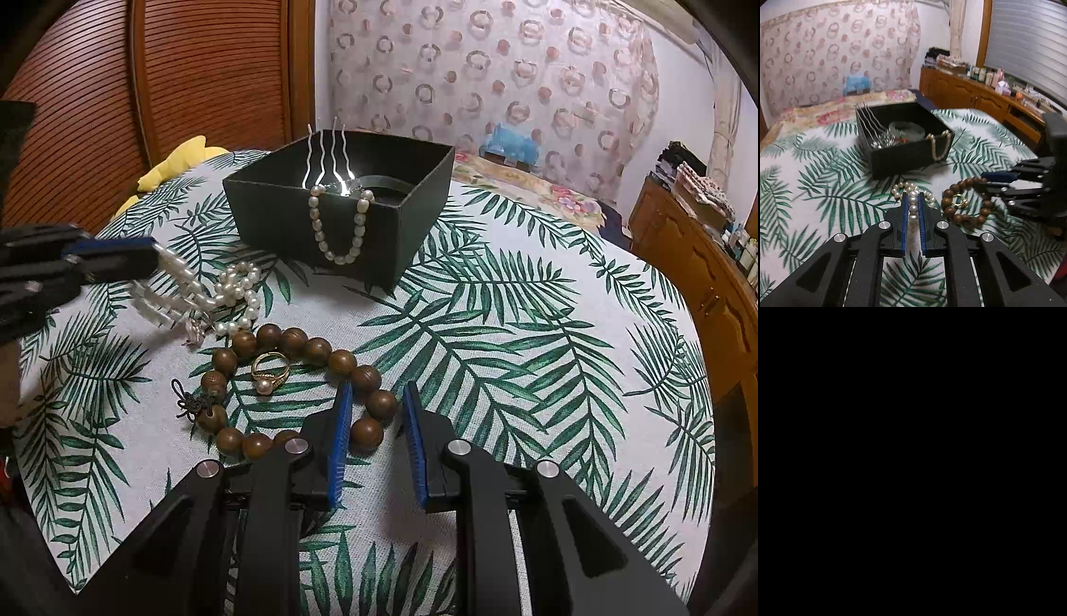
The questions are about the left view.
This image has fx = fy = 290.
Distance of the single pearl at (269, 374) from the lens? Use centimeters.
13.4 centimeters
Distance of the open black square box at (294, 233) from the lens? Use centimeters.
17.0 centimeters
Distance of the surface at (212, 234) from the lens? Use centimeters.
21.8 centimeters
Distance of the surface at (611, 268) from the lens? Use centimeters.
20.1 centimeters
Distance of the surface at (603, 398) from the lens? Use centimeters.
12.5 centimeters
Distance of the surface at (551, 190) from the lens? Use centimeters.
102.6 centimeters
